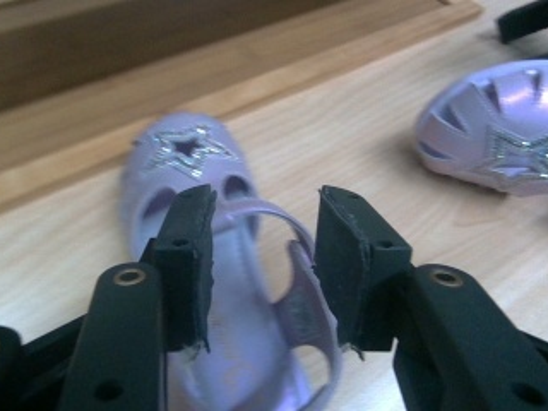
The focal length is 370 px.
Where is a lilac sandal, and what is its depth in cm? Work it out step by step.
Location: (507, 124)
Opposite edges: (500, 188), (536, 60)
Size in the image = √((536 − 500)² + (188 − 60)²) = 133 px
Physical size ≈ 6.7 cm
Depth = focal length × physical size ÷ size in the image = 370 × 6.7 ÷ 133 = 18.6 cm
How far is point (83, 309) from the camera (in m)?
0.18
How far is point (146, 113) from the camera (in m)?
0.25
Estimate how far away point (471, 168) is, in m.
0.21
